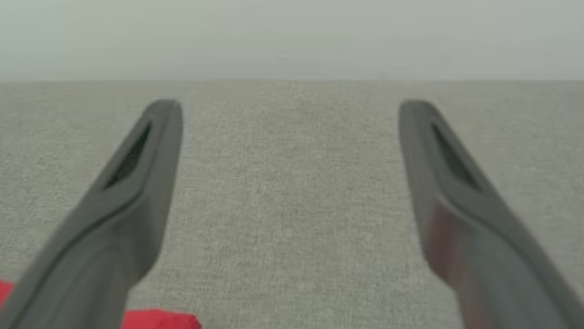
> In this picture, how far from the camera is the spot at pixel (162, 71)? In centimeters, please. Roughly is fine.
73 cm.
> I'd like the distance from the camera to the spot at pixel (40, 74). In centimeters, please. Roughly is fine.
77 cm.
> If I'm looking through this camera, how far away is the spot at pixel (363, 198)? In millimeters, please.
363 mm.
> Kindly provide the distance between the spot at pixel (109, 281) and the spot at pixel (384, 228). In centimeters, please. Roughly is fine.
28 cm.
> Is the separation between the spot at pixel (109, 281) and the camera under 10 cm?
Yes.
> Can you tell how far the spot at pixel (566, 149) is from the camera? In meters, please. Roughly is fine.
0.40 m.
